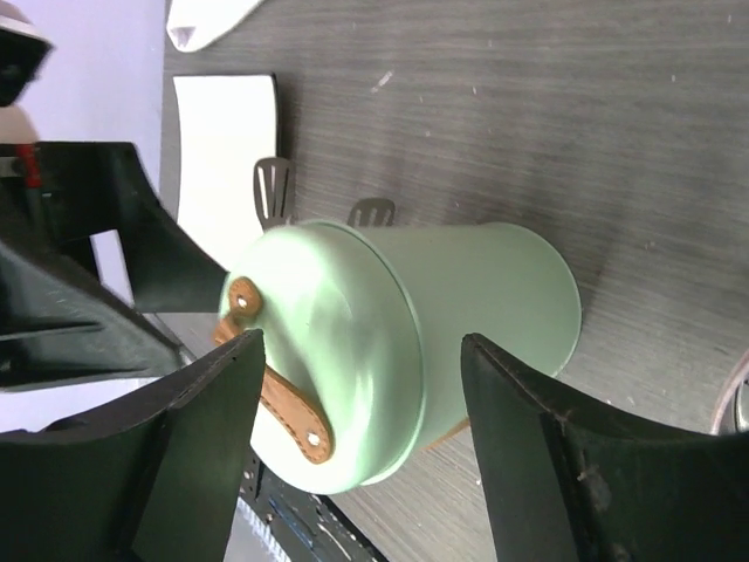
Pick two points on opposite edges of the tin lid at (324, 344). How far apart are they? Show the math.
True size ~ 9.6 cm
Edge pixels: (296, 226), (358, 484)
Size in the image = sqrt((358 - 296)**2 + (484 - 226)**2) = 265 px
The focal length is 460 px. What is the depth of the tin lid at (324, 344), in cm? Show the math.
Distance from the camera = focal length * true size / size in the image = 460 * 9.6 / 265 = 16.7 cm
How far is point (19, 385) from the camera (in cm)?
18.9
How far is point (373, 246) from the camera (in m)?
0.17
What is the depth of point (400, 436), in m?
0.16
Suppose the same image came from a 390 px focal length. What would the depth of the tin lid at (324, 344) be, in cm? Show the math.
Distance from the camera = focal length * true size / size in the image = 390 * 9.6 / 265 = 14.1 cm
